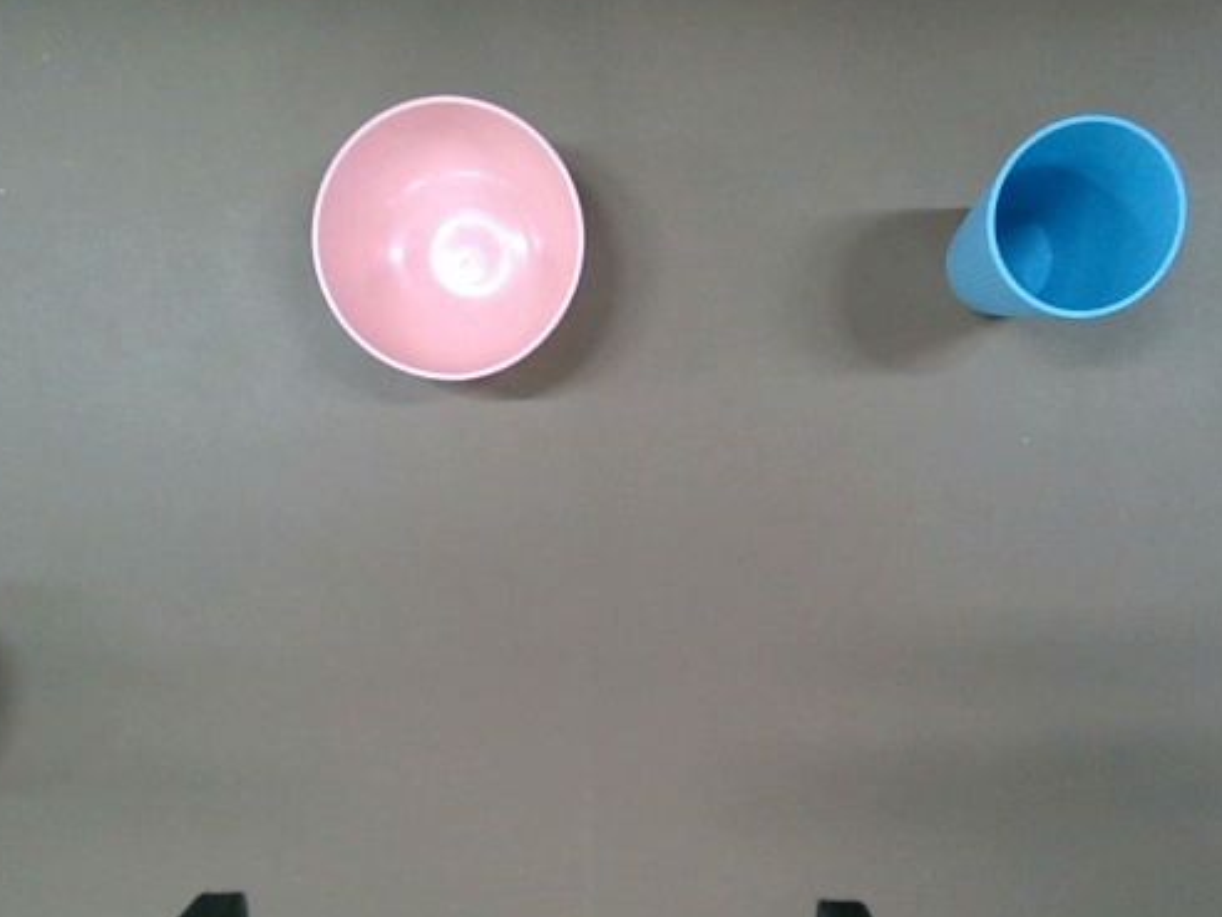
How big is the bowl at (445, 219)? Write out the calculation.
Physical size ~ 13.5 cm
Opposite edges: (447, 98), (447, 378)
Apparent size = 378 - 98 = 280 px
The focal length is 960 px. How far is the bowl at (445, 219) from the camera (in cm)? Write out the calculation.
Depth = focal length * physical size / apparent size = 960 * 13.5 / 280 = 46.3 cm
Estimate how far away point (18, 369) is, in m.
0.547
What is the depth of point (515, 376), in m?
0.531
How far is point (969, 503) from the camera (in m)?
0.525
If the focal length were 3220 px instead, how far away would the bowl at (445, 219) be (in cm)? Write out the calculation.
Depth = focal length * physical size / apparent size = 3220 * 13.5 / 280 = 155.2 cm
